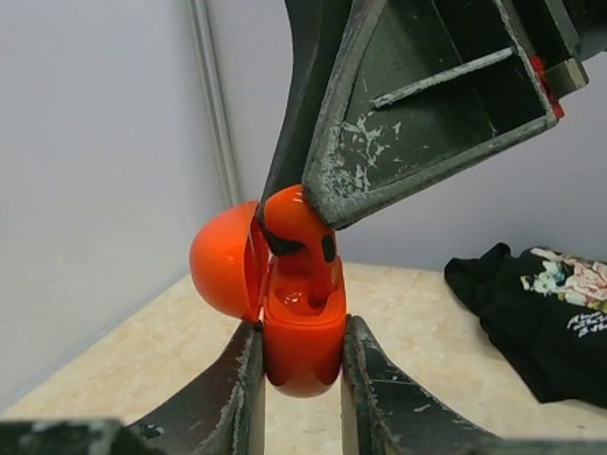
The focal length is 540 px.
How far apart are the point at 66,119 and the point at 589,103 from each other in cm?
67.8

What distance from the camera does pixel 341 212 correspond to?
4.64 inches

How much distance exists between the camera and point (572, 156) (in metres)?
0.728

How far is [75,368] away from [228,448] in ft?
2.319

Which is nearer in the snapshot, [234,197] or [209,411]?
[209,411]

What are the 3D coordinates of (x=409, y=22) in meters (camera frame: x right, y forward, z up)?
(0.029, 0.151, 0.057)

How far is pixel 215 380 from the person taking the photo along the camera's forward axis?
0.317 ft

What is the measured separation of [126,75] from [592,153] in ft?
2.150

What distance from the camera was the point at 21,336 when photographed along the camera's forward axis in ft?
2.160

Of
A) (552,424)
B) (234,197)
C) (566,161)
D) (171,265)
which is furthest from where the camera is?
(234,197)

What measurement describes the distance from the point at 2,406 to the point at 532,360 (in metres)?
0.626

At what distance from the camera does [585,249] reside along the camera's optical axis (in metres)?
0.764

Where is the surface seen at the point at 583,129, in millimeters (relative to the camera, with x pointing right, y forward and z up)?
(369, 710, 129)

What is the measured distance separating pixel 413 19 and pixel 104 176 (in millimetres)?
683

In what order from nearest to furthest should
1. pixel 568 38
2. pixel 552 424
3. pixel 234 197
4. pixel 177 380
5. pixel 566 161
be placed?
pixel 568 38, pixel 552 424, pixel 177 380, pixel 566 161, pixel 234 197

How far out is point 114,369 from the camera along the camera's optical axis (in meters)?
0.682

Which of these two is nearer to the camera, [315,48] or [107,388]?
[315,48]

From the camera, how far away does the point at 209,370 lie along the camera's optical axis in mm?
102

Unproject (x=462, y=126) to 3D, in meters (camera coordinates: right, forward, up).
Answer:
(0.044, 0.149, 0.028)

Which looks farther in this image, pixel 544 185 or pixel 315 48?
pixel 544 185

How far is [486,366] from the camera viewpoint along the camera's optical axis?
60.0 centimetres

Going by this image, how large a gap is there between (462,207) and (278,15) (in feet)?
1.345

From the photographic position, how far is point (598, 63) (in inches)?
26.58
